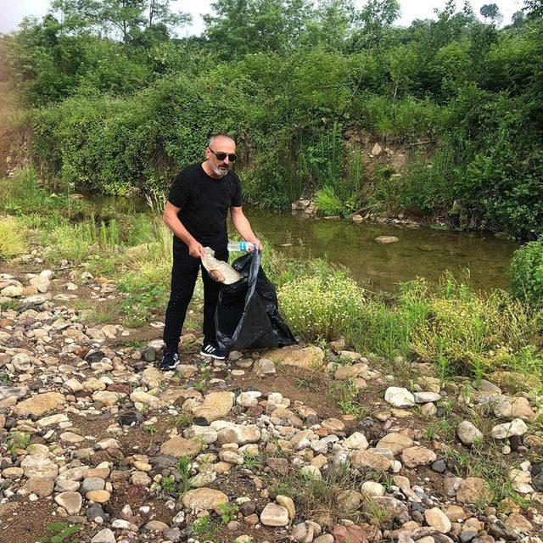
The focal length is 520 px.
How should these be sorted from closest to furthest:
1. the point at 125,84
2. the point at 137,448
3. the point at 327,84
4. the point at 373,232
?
the point at 137,448
the point at 373,232
the point at 327,84
the point at 125,84

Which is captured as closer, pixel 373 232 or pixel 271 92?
pixel 373 232

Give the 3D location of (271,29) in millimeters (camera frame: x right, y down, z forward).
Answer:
(-26, -14824, 31531)

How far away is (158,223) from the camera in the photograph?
373 inches

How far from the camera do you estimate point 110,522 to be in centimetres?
246

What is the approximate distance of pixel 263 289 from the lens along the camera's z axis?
4.45 m

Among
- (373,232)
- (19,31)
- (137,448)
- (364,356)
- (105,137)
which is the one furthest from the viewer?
(19,31)

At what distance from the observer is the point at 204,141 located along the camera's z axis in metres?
16.6

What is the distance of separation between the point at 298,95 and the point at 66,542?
45.8 feet

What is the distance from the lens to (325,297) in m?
5.05

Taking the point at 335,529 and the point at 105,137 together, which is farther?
the point at 105,137

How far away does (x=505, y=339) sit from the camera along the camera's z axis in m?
4.81

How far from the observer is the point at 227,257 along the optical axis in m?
4.50

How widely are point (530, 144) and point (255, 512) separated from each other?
412 inches

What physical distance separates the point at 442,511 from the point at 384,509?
31cm

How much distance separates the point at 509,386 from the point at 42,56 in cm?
2883

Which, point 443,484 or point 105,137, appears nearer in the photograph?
point 443,484

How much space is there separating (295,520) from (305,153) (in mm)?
12779

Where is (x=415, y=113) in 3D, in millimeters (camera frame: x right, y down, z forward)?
(3648, -4014, 13070)

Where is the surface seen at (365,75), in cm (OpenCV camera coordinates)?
(274, -574, 1505)

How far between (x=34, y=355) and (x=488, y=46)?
1269 centimetres

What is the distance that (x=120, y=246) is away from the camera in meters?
8.50

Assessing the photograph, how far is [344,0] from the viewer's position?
115ft
